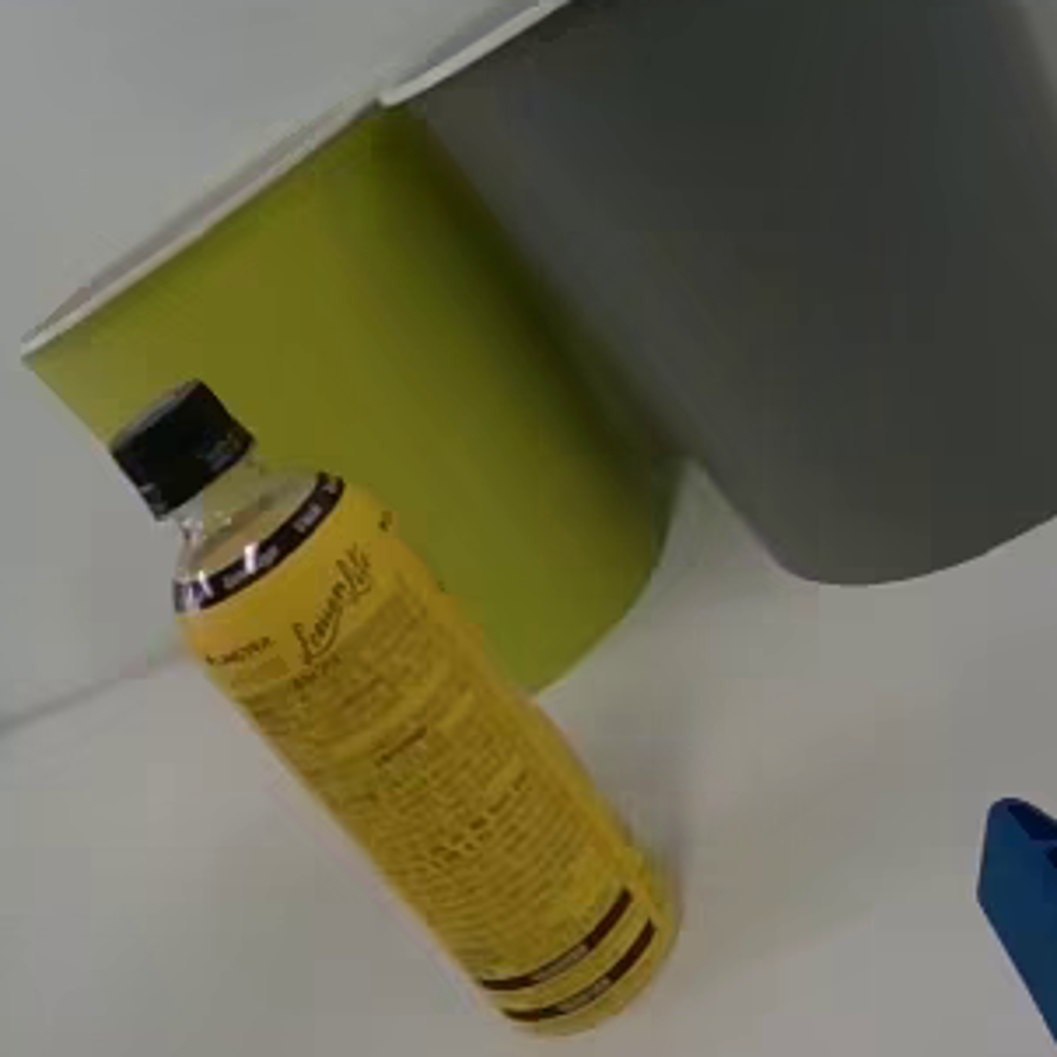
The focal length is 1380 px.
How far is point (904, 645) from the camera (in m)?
0.441
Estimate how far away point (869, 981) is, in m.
0.340
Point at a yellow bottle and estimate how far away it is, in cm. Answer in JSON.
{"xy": [418, 754], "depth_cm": 34.9}
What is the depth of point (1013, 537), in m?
0.453
